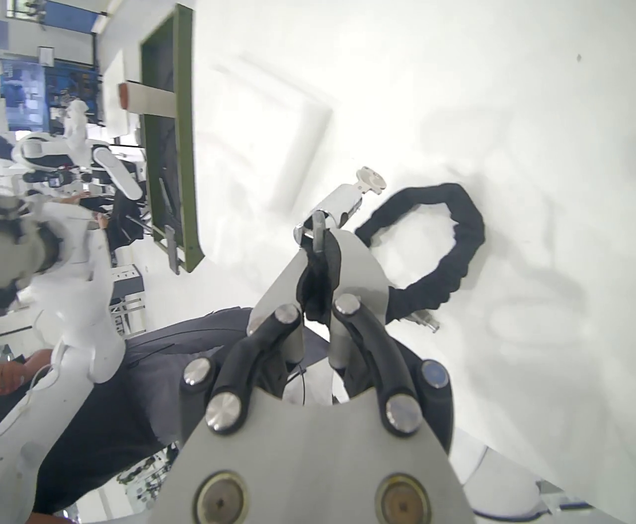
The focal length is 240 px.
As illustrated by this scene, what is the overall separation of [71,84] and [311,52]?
6052mm

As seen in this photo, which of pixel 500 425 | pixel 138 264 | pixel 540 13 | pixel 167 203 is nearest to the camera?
pixel 540 13

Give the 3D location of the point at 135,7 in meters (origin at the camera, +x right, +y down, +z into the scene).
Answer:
(-2.205, -2.977, 2.531)

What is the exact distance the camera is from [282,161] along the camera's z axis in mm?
314

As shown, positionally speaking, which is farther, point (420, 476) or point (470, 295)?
point (470, 295)

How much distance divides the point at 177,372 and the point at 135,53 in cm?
375.3

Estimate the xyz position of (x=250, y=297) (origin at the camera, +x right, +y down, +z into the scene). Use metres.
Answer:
(-0.565, 0.384, 2.007)

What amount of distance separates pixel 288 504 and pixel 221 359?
4.3 centimetres

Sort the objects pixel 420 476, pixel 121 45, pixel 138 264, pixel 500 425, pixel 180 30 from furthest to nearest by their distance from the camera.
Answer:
pixel 138 264 > pixel 121 45 > pixel 180 30 > pixel 500 425 > pixel 420 476

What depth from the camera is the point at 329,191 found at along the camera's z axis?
0.332 metres

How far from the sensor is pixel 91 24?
3462mm

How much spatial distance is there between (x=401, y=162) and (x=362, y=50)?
13.7 centimetres

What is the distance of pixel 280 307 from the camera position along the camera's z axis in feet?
0.274

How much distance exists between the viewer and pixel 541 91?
17.3 centimetres

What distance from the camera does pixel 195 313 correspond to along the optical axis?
2.950m

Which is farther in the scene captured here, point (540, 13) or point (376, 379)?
point (540, 13)

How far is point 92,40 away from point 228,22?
242.72 inches

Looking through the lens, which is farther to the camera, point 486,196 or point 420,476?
point 486,196

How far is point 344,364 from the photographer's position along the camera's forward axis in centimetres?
8.2

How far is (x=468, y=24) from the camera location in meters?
0.193

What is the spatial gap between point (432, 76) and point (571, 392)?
0.322 meters

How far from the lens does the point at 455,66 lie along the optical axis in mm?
208

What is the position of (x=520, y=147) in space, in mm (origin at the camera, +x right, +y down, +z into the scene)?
(171, -89, 191)
